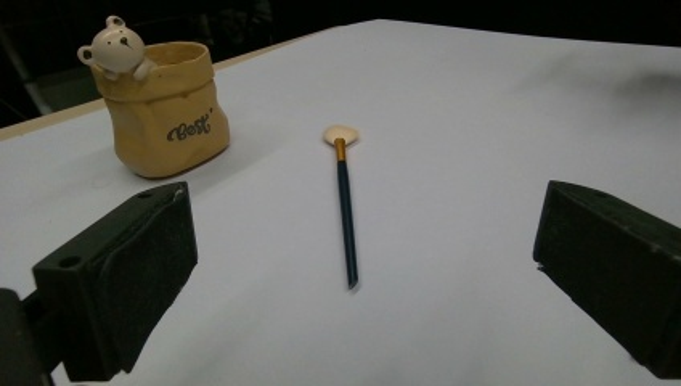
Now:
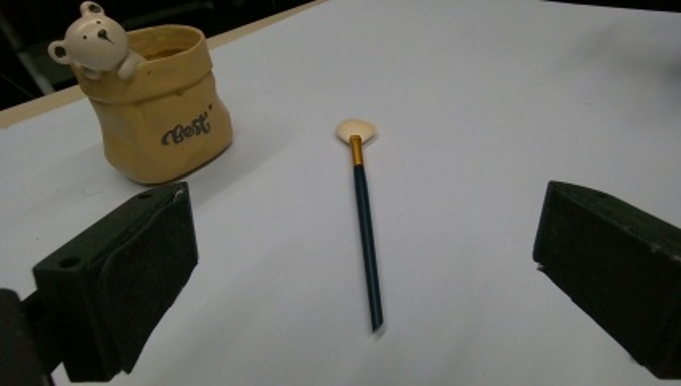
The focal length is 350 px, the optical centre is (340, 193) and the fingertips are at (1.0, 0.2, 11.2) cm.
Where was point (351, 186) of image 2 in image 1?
[335, 182]
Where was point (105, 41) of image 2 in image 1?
[125, 46]
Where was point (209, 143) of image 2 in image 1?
[209, 143]
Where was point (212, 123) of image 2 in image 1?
[212, 124]
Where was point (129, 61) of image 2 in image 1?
[143, 66]
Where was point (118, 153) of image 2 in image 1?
[127, 148]
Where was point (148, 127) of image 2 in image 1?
[156, 124]
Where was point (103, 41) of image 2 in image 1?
[124, 46]
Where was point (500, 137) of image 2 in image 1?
[473, 143]
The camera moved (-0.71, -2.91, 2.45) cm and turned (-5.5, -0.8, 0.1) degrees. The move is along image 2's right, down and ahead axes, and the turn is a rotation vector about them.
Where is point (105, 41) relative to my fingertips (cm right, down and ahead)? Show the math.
In image 1: (125, 46)
Lens distortion: small
With the camera's turn undone = (125, 46) rotated by (5.5, 0.8, -0.1) degrees = (122, 7)
Shift in y = 7 - 41 = -34 px
Pixels from centre = 7 - 193 = -186 px
Depth = (focal length · move down - pixels from centre · move ahead) / shift = (350 · (-2.91) - (-186) · 2.45) / (-34) = (-1018.5 - (-455.7)) / (-34) = -562.8 / (-34) = 16.6 cm
Right of the camera ≈ -11.3 cm
Down from the camera ≈ -7.3 cm
Offset = (right, down, depth) - fingertips = (-11.3, -7.3, 16.6) - (1.0, 0.2, 11.2) = (-12.3, -7.5, 5.4) cm
Between the fingers? no
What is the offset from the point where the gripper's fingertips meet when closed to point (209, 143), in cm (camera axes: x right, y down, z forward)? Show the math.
In image 1: (209, 143)
Lens distortion: small
With the camera's turn undone = (209, 143) rotated by (5.5, 0.8, -0.1) degrees = (212, 109)
Shift in y = 109 - 143 = -34 px
Pixels from centre = 109 - 193 = -84 px
Depth = (focal length · move down - pixels from centre · move ahead) / shift = (350 · (-2.91) - (-84) · 2.45) / (-34) = (-1018.5 - (-205.8)) / (-34) = -812.7 / (-34) = 23.9 cm
Right of the camera = (x - centre x) · depth / focal length = (209 - 340) · 23.9 / 350 = -8.9 cm
Down from the camera = (y - centre y) · depth / focal length = (143 - 193) · 23.9 / 350 = -3.4 cm
Offset = (right, down, depth) - fingertips = (-8.9, -3.4, 23.9) - (1.0, 0.2, 11.2) = (-9.9, -3.6, 12.7) cm
Between the fingers? no
